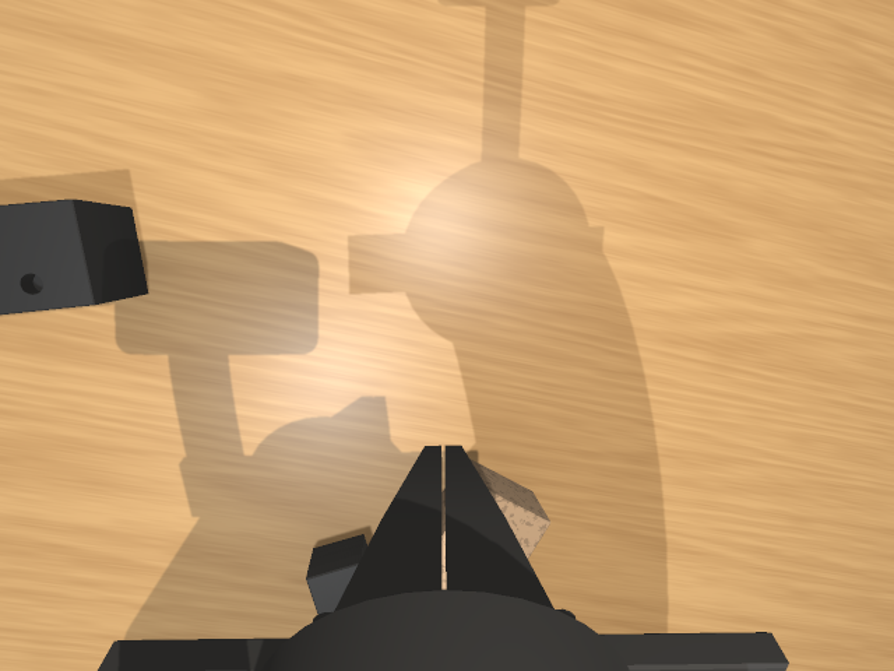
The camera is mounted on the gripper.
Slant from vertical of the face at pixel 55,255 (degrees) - 90°
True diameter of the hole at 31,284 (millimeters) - 9 mm
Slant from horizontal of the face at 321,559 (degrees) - 90°
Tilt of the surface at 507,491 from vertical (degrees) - 0°
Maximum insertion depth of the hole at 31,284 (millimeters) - 8 mm
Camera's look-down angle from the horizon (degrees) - 79°
